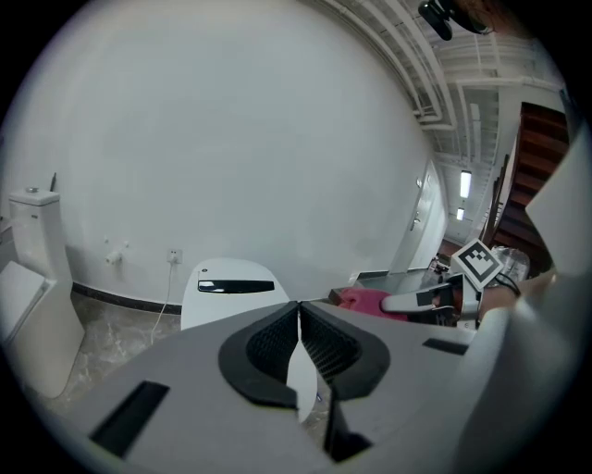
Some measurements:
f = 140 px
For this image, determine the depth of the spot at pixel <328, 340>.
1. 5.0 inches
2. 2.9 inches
2
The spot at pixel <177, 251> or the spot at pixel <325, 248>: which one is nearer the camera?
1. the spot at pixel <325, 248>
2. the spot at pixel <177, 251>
2
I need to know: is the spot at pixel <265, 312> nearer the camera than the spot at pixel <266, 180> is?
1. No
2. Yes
2
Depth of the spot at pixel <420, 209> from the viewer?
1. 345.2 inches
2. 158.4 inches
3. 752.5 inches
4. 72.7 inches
4
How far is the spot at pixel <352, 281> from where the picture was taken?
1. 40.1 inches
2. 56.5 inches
2
